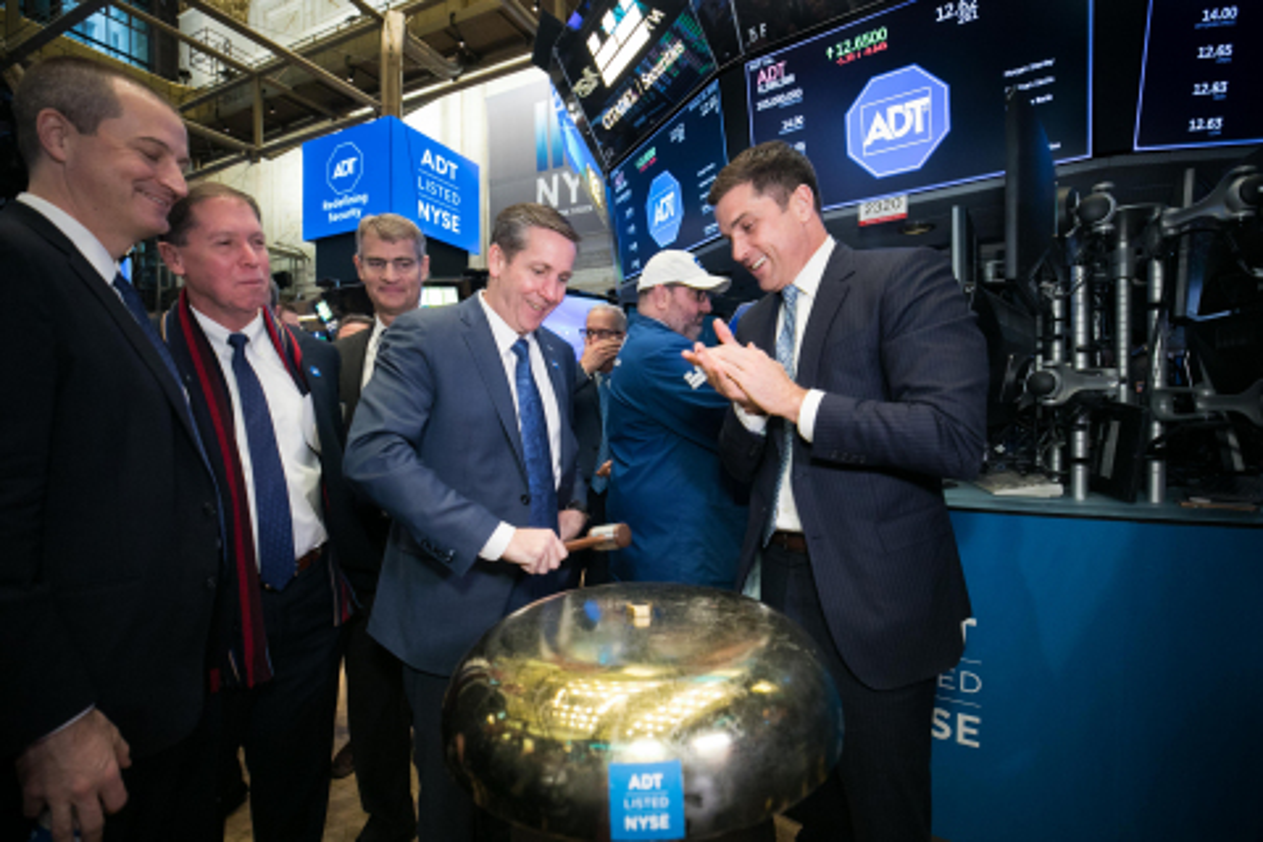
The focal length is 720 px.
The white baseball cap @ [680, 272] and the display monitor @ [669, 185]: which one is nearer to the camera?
the white baseball cap

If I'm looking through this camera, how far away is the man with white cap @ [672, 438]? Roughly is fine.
179 centimetres

